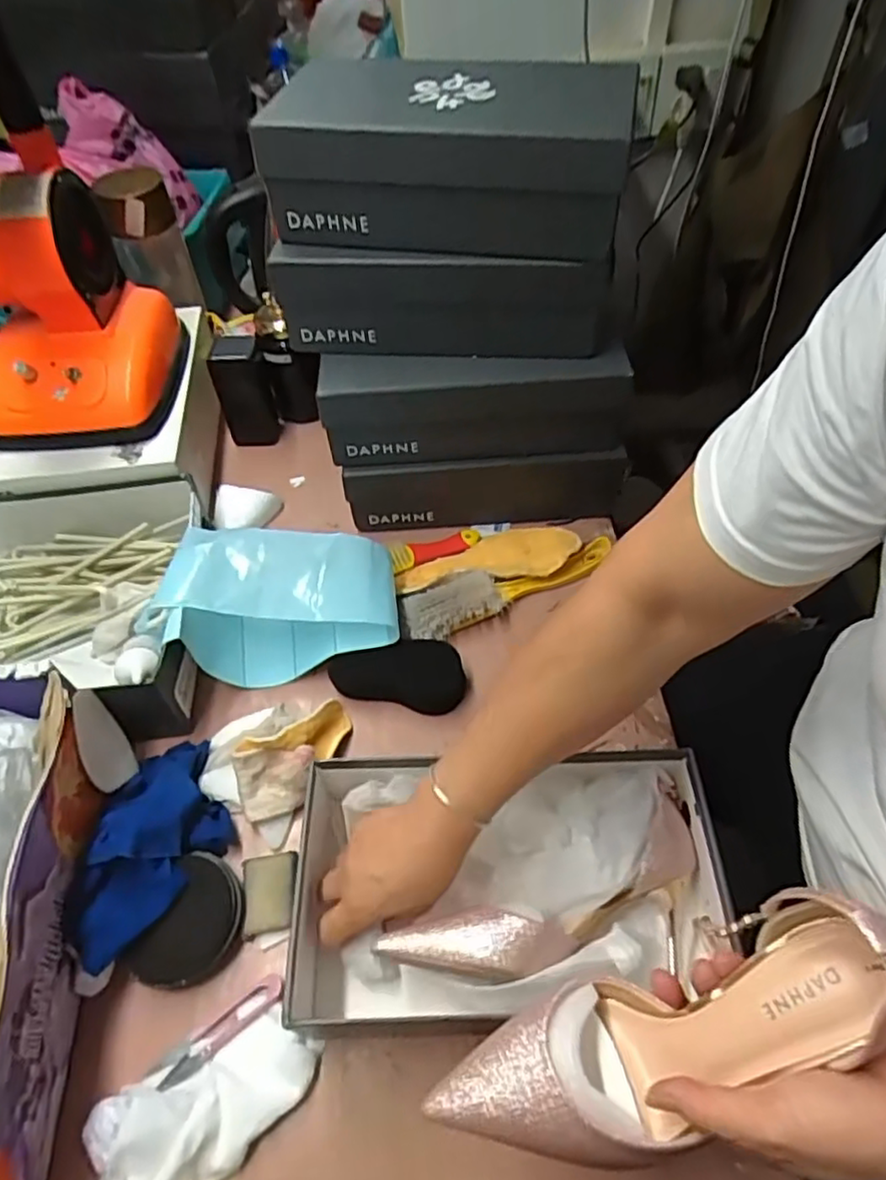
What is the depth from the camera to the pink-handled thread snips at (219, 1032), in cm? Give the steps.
Edges: (156, 1087), (283, 983)
True span parallel to the image plane: about 12.0 cm
Apparent span = sqrt((283 - 156)^2 + (1087 - 983)^2) = 164 px
Focal length: about 670 px
Distance = focal length * true span / apparent span = 670 * 12.0 / 164 = 49.0 cm
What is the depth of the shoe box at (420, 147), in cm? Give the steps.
Edges: (253, 154), (629, 162)
True span parallel to the image plane: about 32.6 cm
Apparent span = sqrt((629 - 253)^2 + (162 - 154)^2) = 376 px
Distance = focal length * true span / apparent span = 670 * 32.6 / 376 = 58.1 cm
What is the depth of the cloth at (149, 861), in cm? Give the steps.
Edges: (206, 742), (94, 980)
True span parallel to the image plane: about 20.9 cm
Apparent span = sqrt((206 - 94)^2 + (980 - 742)^2) = 263 px
Distance = focal length * true span / apparent span = 670 * 20.9 / 263 = 53.2 cm
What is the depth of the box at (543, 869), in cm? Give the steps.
Edges: (290, 930), (733, 905)
True span parallel to the image plane: about 33.6 cm
Apparent span = sqrt((733 - 290)^2 + (930 - 905)^2) = 444 px
Distance = focal length * true span / apparent span = 670 * 33.6 / 444 = 50.7 cm
